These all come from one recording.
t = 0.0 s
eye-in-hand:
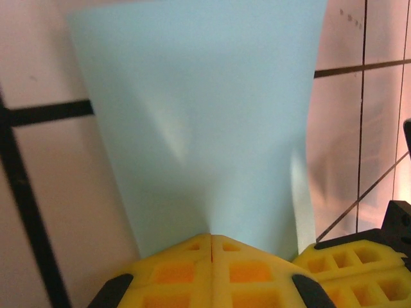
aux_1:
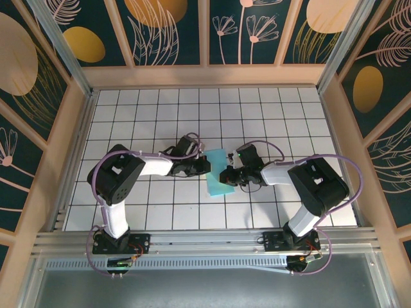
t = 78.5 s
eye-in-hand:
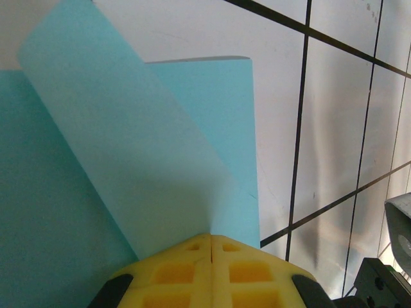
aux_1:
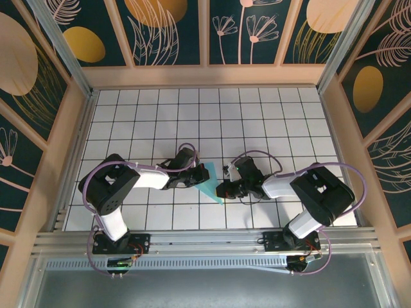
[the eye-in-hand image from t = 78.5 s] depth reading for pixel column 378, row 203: 251 mm
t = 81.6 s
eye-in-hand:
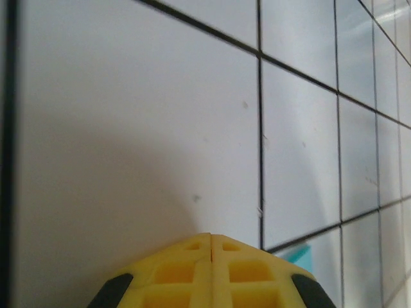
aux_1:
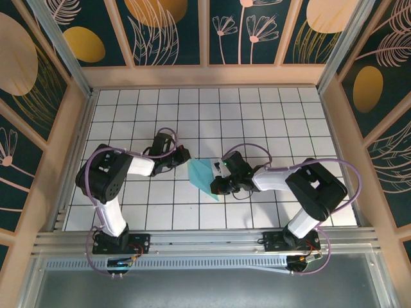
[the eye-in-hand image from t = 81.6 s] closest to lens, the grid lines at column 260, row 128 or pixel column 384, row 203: the grid lines at column 260, row 128
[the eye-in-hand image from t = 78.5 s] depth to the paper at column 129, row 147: 67 mm
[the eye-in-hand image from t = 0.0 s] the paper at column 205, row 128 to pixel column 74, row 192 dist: 45 mm
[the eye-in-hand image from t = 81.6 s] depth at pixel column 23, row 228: 61 mm
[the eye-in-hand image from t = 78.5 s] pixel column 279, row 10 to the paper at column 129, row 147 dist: 84 mm
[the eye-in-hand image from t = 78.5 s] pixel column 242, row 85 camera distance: 95 mm
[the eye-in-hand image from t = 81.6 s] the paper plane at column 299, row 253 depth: 145 mm
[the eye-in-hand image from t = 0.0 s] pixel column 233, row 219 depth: 103 mm
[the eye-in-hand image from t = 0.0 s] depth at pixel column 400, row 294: 106 mm
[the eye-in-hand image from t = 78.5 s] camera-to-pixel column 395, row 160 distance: 273 mm
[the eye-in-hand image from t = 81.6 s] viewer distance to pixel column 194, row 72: 99 mm
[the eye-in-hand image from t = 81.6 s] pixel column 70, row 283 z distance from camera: 67 mm
